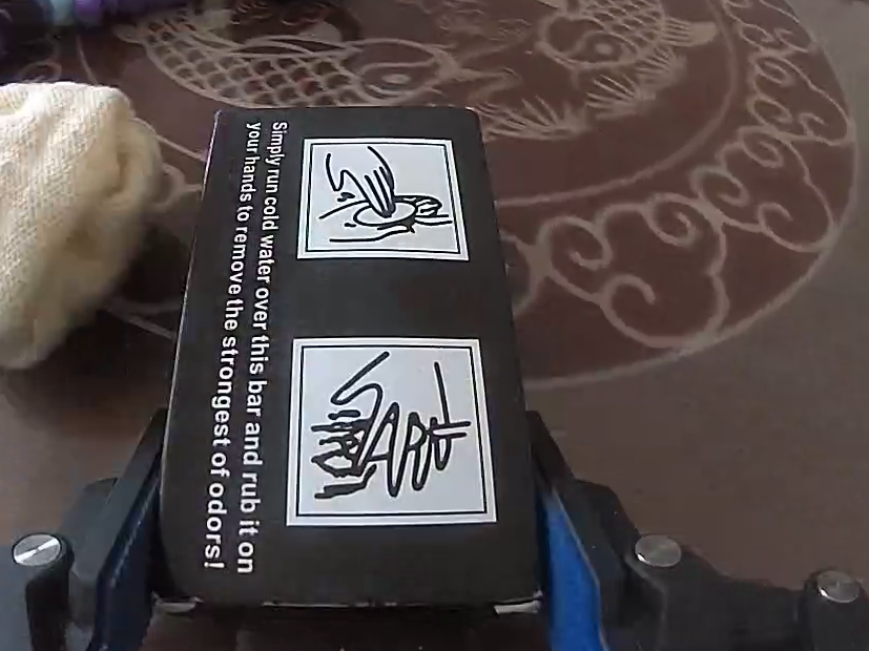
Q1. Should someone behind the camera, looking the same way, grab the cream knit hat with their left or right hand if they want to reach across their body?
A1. Right

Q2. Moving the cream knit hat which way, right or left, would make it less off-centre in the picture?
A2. Right

